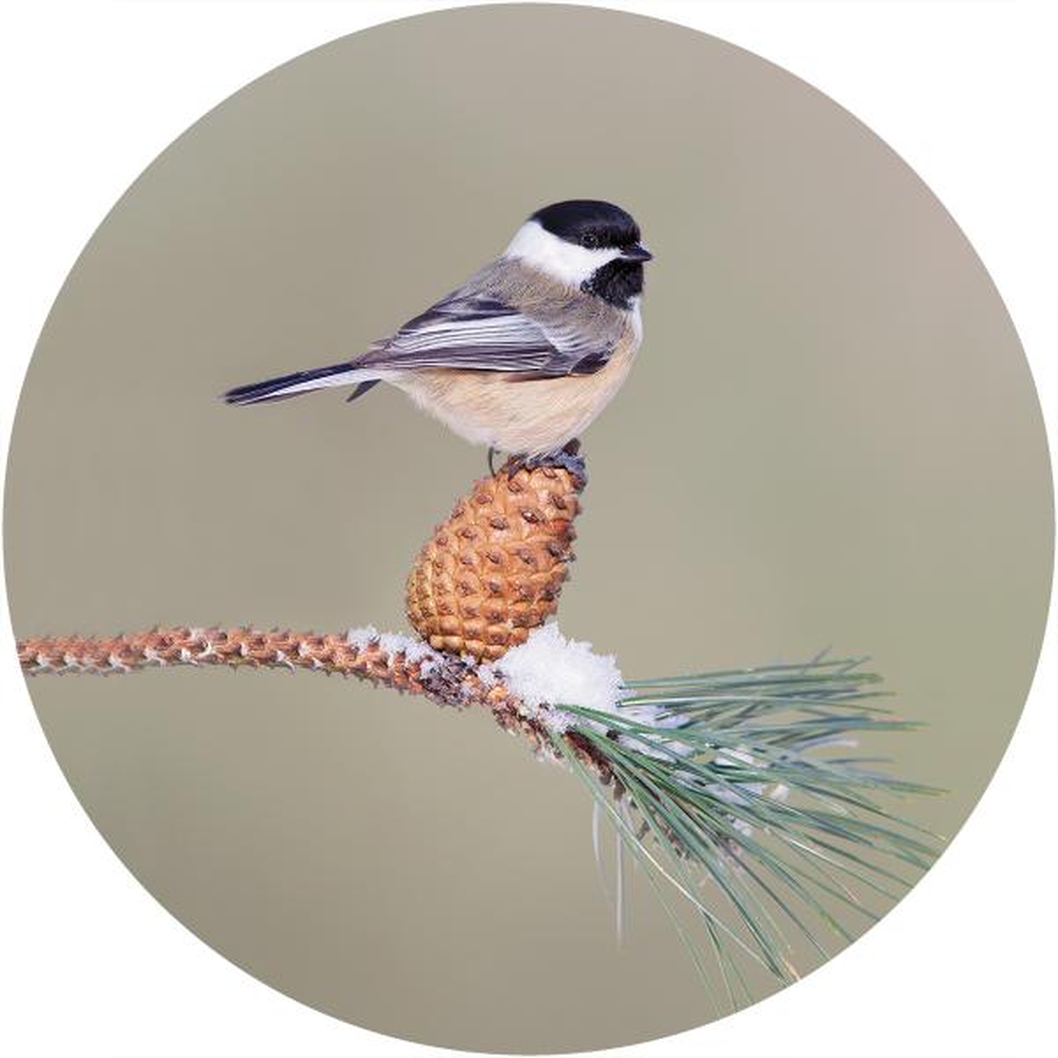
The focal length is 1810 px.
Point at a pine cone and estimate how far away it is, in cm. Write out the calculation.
Location: (496, 561)
Opposite edges: (436, 649), (563, 468)
Apparent span = √((563 - 436)² + (649 - 468)²) = 221 px
Actual span ≈ 5.9 cm
Depth = focal length · actual span / apparent span = 1810 · 5.9 / 221 = 48.3 cm
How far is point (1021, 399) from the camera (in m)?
0.628
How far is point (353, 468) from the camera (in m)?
0.673
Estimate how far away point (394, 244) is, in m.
0.651
